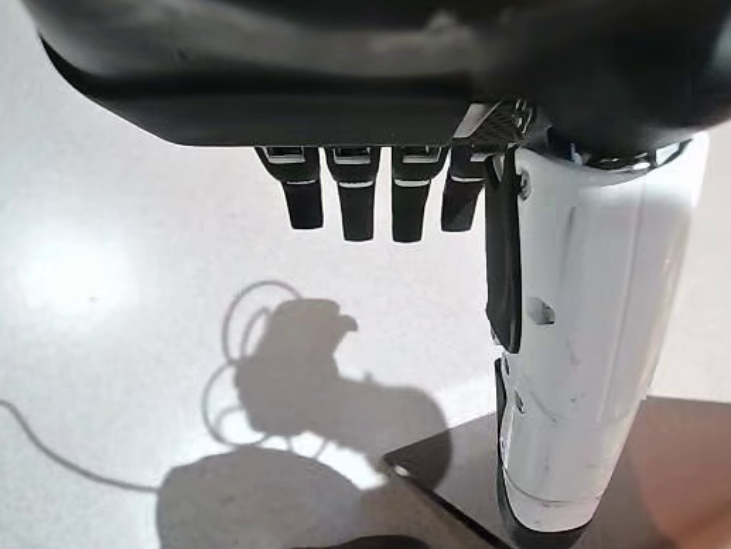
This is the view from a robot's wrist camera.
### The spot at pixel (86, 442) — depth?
approximately 48.7 cm

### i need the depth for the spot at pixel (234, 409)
approximately 51.8 cm

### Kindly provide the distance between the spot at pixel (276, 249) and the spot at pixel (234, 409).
approximately 19.5 cm

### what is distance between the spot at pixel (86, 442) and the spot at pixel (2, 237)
approximately 25.3 cm

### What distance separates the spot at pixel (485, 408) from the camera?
approximately 56.0 cm

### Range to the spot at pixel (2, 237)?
approximately 53.5 cm

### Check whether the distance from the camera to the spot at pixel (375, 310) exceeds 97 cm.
nope

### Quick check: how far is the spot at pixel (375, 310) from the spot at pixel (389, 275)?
approximately 5.2 cm

